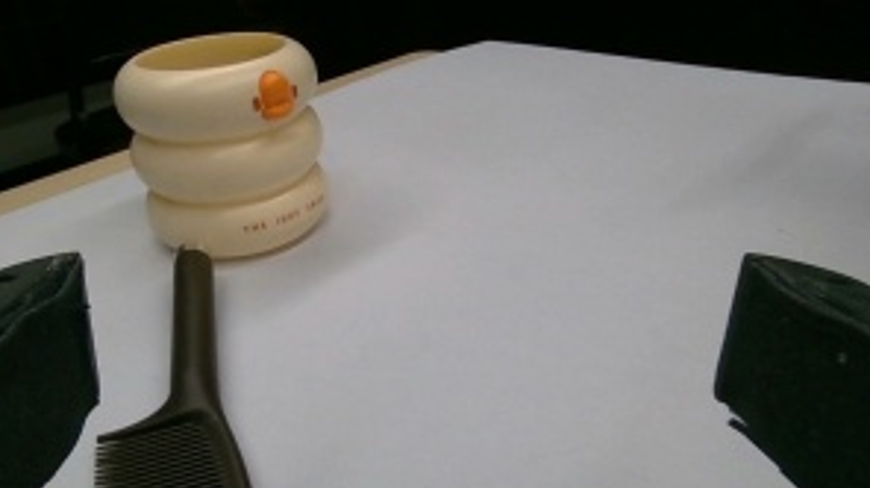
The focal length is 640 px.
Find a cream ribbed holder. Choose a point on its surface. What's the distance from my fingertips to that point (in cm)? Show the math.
Where the fingertips would meet: at (418, 284), depth ≈ 11.2 cm
Cream ribbed holder: at (216, 89), depth ≈ 28.9 cm
Ahead = object depth - fingertip depth = 28.9 - 11.2 = 17.7 cm
Right of the fingertips ≈ -7.6 cm
Down from the fingertips ≈ -8.5 cm
Total distance = sqrt(ahead^2 + right^2 + down^2) = sqrt(17.7^2 + (-7.6)^2 + (-8.5)^2) = 21.1 cm
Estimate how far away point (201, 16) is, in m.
1.049
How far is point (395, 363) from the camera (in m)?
0.260
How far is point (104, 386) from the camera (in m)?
0.258
